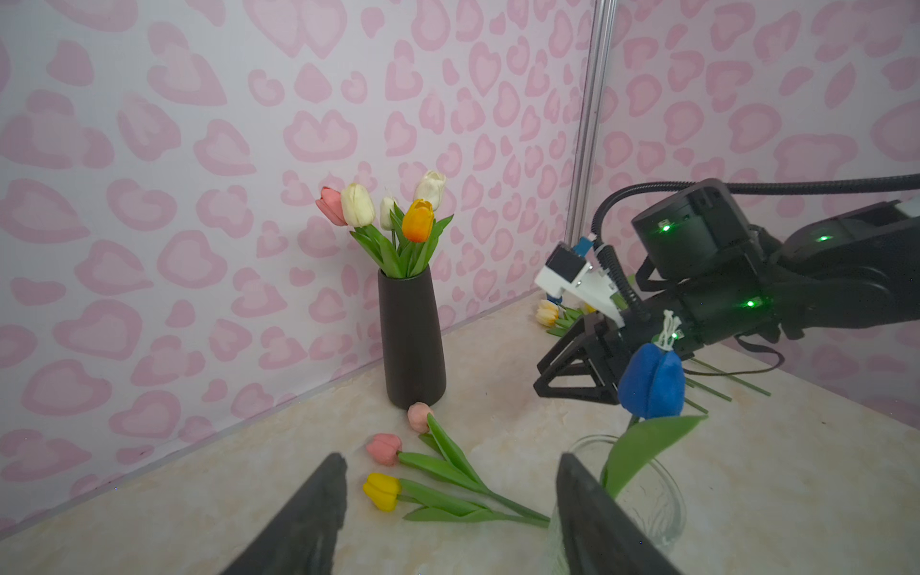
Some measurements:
gripper goes 4 centimetres forward, fingertips past the blue tulip at <653, 382>? Yes or no?
=> no
In comparison to the blue tulip at <653, 382>, how is the orange tulip at <419, 216> placed relative to the camera: farther or closer?
=> farther
To reach the blue tulip at <653, 382>, does the green leaf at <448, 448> need to go left or right, judging by the image?
=> right
Does moving the green leaf to where the blue tulip at <653, 382> is mean moving it farther from the camera or closer to the camera?
=> closer
